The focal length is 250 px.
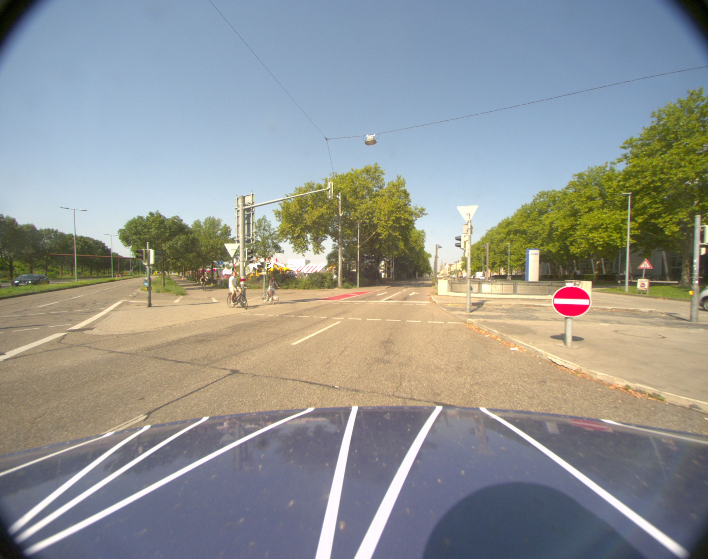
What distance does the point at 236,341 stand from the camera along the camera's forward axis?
667 cm

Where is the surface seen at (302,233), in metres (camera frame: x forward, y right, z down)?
(30.75, -6.50, -6.04)

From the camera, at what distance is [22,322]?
965 centimetres

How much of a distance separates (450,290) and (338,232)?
78.0 feet

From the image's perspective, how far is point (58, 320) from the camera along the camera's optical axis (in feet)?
33.3

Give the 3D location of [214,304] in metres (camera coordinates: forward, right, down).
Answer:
(15.95, -9.06, 1.43)

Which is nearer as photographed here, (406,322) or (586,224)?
(406,322)

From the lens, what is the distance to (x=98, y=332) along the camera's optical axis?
7.97 metres

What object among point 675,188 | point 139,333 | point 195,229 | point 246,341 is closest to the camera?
point 246,341

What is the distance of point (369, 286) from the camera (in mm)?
36536

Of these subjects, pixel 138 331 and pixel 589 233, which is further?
pixel 589 233

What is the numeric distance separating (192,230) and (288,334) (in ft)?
90.9

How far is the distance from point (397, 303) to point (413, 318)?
513 centimetres

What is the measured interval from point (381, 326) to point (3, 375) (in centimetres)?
835

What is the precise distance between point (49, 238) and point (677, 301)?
100 m

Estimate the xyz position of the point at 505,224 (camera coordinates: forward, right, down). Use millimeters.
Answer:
(65037, 39304, -15011)

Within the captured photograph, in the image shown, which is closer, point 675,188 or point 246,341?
point 246,341

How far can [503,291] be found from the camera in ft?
46.2

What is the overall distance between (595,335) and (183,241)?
32.0 m

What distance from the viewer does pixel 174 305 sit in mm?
15510

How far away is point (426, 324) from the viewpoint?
879 centimetres

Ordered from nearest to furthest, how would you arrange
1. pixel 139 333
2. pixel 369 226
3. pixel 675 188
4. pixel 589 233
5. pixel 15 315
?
pixel 139 333, pixel 15 315, pixel 675 188, pixel 589 233, pixel 369 226

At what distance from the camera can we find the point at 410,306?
13.9 m
